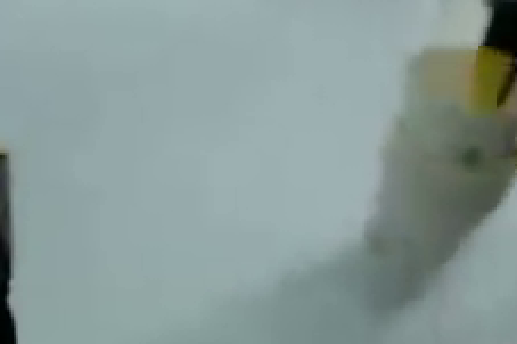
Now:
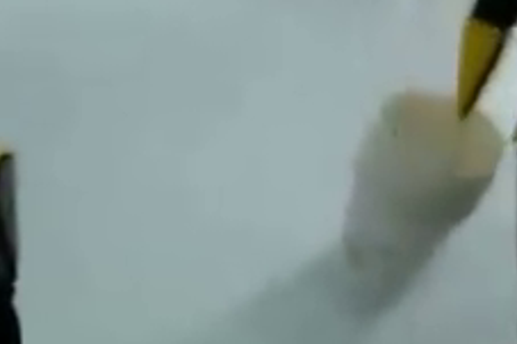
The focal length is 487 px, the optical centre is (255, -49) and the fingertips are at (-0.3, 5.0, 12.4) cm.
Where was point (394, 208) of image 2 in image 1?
[423, 196]
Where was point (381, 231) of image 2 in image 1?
[407, 220]
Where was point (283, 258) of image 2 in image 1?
[299, 252]
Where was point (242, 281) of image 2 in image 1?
[263, 272]
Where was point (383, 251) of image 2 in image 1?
[408, 242]
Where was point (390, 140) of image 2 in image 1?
[418, 129]
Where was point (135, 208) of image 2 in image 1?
[152, 201]
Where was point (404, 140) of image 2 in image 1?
[434, 129]
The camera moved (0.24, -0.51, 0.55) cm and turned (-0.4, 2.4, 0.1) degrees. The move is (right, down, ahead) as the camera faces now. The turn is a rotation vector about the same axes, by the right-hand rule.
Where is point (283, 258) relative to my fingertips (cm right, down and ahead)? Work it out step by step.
In image 1: (299, 252)
Lens distortion: too large to triangulate
Depth ≈ 25.2 cm
Right of the camera ≈ 1.7 cm
Down from the camera ≈ 18.6 cm
Offset = (right, down, depth) - fingertips = (1.7, 18.6, 25.2) - (-0.3, 5.0, 12.4) = (2.0, 13.6, 12.8) cm
Would closing now pinch that exact spot? no
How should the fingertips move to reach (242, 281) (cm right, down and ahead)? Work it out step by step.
In image 1: (263, 272)
Lens distortion: too large to triangulate
Depth ≈ 23.1 cm
Right of the camera ≈ -0.7 cm
Down from the camera ≈ 18.8 cm
Offset = (right, down, depth) - fingertips = (-0.7, 18.8, 23.1) - (-0.3, 5.0, 12.4) = (-0.4, 13.8, 10.7) cm
Would closing now pinch that exact spot? no
